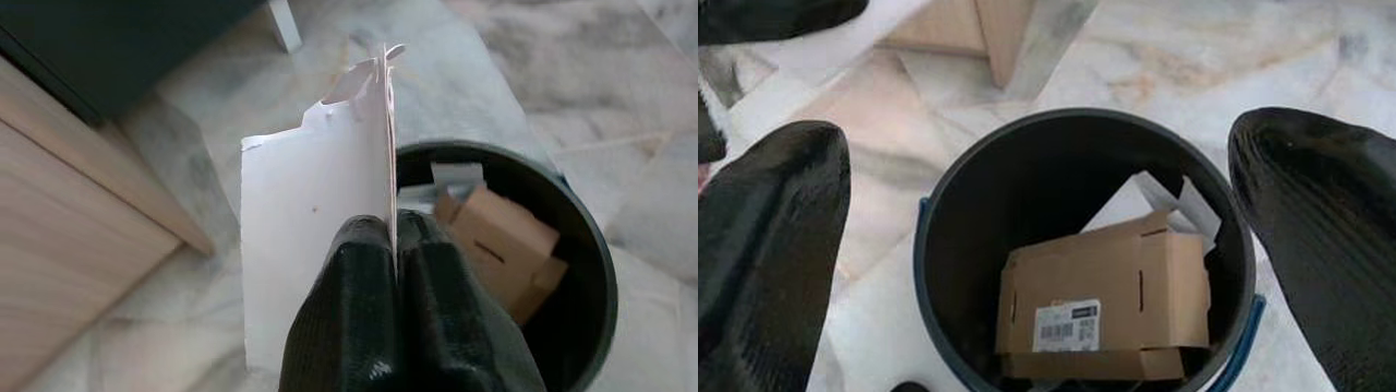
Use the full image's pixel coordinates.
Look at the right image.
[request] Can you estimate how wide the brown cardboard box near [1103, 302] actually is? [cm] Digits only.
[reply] 15.4
